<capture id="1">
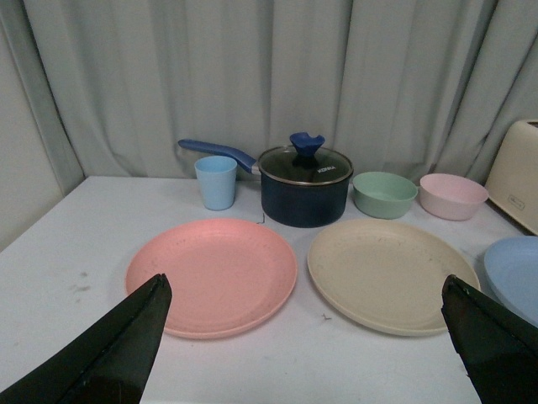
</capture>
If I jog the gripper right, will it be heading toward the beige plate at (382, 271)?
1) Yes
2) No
1)
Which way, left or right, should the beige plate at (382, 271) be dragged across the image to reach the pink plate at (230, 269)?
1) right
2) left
2)
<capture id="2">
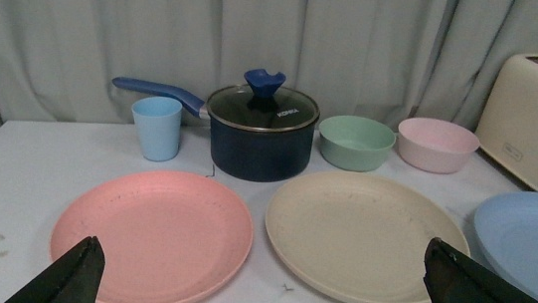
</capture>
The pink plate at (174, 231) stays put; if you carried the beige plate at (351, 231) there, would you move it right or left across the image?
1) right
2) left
2)
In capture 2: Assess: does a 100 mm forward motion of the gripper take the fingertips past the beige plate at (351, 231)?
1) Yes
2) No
2)
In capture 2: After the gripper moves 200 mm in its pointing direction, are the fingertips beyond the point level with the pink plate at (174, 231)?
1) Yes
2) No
2)
